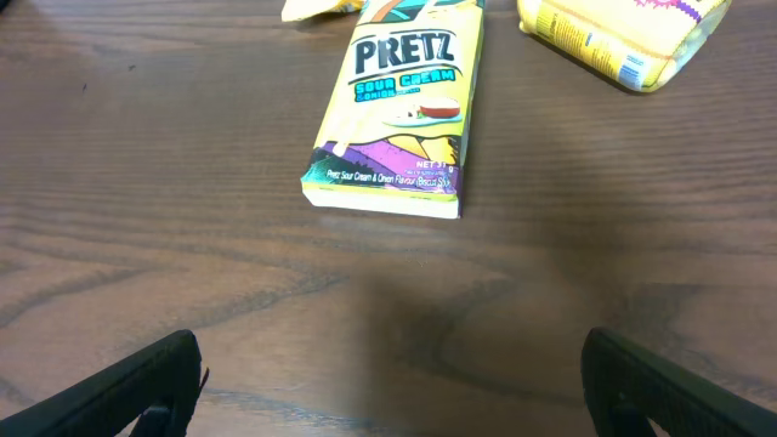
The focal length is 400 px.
Prompt: sideways move needed to align with the yellow pack at column 625, row 35?
(a) right: 12.0 centimetres (b) left: 12.0 centimetres
Response: (a) right: 12.0 centimetres

Prompt: sideways move needed to align with the Pretz box at column 395, row 103?
Response: Right: 0.4 centimetres

Prompt: In the image seen by the wrist camera, must the arm shift upward or downward to aim at the yellow pack at column 625, row 35?
(a) up (b) down
Response: (a) up

